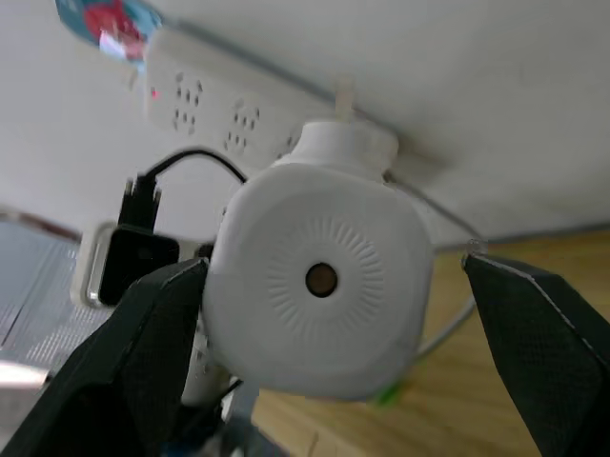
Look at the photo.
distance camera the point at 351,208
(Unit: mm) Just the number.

92

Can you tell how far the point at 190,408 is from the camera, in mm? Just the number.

292

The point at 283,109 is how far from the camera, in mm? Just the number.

278

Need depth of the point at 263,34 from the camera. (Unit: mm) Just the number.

246

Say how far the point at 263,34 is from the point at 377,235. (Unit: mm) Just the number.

208

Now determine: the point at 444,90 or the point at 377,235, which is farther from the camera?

point at 444,90

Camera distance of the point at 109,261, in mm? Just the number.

185

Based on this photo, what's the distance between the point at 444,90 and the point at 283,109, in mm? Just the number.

114

